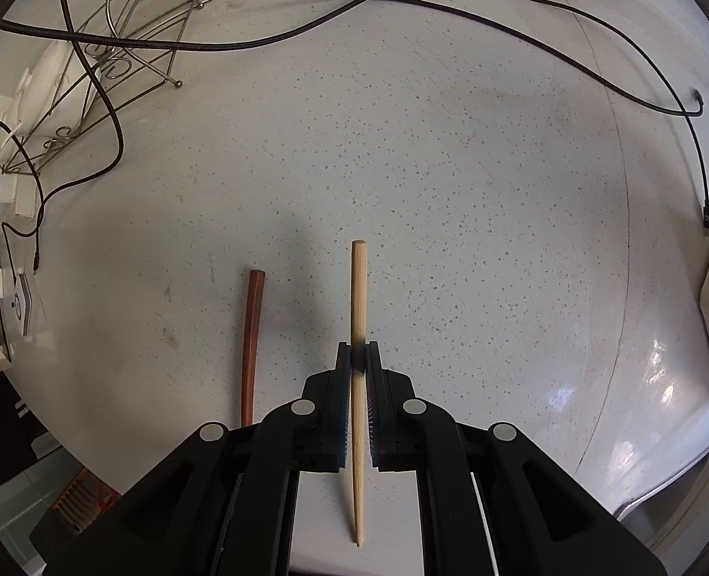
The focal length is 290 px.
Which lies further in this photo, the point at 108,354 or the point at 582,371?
the point at 108,354

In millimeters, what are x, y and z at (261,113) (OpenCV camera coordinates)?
(-54, -102, 142)

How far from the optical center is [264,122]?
0.143 meters

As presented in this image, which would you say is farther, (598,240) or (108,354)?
(108,354)

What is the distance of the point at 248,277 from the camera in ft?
0.514

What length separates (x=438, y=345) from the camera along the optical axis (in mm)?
146

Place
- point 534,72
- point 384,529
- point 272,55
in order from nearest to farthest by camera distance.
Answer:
point 534,72, point 272,55, point 384,529

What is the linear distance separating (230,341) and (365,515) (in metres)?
0.162

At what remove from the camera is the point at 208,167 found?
15.2cm

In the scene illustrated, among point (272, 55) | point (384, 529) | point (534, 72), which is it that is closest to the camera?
point (534, 72)

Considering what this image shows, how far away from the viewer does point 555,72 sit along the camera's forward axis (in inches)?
4.33

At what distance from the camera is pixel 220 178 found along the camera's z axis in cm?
15.1

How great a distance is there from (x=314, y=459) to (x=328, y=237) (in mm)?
107

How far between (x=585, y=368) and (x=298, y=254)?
0.185 meters

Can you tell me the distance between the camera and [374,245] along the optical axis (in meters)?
0.144

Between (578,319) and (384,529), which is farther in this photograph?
(384,529)

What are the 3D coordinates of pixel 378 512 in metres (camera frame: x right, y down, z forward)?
(0.017, 0.166, 0.169)

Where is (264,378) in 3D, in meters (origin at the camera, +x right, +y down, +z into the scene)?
(-0.054, 0.054, 0.164)

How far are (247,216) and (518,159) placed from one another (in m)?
0.151

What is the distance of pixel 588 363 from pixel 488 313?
3.24 inches

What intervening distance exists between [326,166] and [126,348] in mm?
213

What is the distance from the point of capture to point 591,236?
0.123 meters

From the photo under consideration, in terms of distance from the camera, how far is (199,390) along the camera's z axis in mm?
175
